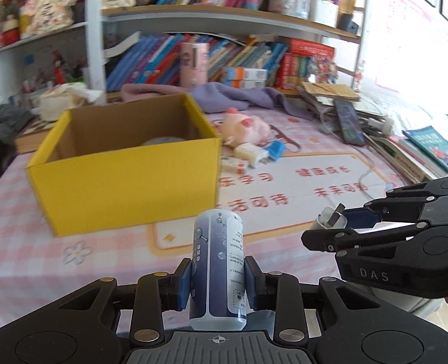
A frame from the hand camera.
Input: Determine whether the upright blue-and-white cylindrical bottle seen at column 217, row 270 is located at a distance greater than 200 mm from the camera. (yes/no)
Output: No.
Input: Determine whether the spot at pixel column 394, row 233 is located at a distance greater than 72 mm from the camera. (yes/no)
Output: Yes.
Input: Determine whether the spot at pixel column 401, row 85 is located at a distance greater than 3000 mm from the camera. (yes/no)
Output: No.
